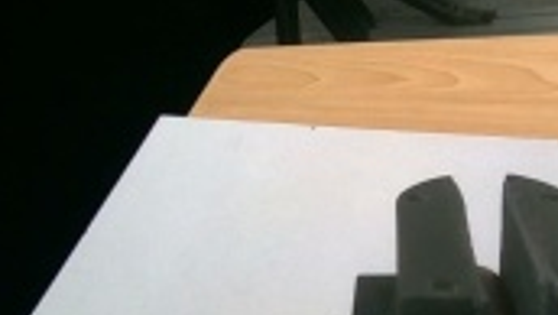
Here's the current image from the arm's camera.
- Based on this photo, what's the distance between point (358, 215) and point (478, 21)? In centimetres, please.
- 125.3 cm
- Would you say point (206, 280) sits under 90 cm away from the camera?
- yes
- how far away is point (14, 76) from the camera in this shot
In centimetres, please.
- 123.0 cm
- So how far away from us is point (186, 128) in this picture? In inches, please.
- 25.1 in
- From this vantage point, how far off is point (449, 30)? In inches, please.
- 63.6 in
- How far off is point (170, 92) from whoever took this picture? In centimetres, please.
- 143.1 cm
